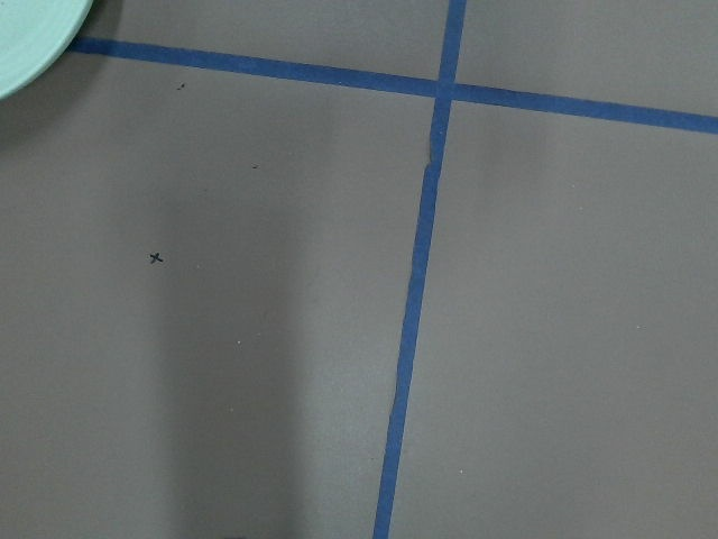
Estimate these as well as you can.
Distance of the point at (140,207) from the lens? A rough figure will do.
13 inches
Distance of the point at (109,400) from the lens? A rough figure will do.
13 inches
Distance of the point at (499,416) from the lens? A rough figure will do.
13 inches
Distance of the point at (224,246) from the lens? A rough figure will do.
13 inches
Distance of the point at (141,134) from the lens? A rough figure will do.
13 inches
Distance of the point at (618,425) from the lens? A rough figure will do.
13 inches
